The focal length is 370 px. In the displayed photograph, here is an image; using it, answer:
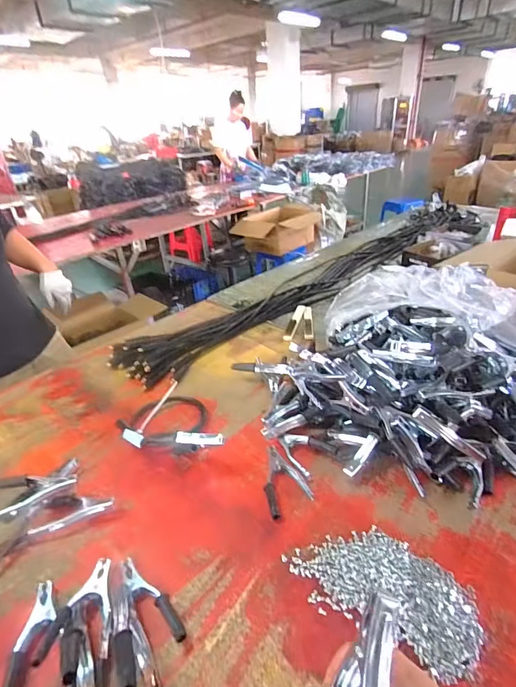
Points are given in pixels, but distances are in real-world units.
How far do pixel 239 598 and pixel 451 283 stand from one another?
26.85 inches

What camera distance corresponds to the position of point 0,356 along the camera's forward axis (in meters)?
1.190

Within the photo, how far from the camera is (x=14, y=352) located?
121.8 cm

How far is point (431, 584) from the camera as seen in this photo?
500 mm

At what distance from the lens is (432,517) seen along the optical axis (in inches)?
23.76

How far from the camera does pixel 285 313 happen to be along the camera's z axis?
126.4 cm

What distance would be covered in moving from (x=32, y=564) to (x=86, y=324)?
6.287 ft

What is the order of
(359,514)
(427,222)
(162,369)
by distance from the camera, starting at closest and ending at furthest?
(359,514)
(162,369)
(427,222)

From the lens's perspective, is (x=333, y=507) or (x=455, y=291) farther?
(x=455, y=291)

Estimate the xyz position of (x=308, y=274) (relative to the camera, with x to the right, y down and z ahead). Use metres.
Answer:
(0.204, -0.275, 1.503)

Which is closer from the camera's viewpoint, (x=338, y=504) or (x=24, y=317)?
(x=338, y=504)

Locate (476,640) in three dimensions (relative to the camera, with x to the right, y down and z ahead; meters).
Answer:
(0.274, 0.373, 0.448)

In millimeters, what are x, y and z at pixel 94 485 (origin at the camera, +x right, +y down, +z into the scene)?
(-305, 266, 697)

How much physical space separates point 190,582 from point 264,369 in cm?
48.1

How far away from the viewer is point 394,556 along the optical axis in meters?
0.539

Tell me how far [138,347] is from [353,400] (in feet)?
2.108

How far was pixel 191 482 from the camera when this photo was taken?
70.0cm

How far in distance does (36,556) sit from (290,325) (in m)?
0.822

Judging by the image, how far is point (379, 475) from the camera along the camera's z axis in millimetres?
682

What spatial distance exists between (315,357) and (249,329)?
44.3 centimetres

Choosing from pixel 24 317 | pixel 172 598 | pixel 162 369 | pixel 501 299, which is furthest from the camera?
pixel 24 317

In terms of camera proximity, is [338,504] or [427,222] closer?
[338,504]

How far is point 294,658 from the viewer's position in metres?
0.450
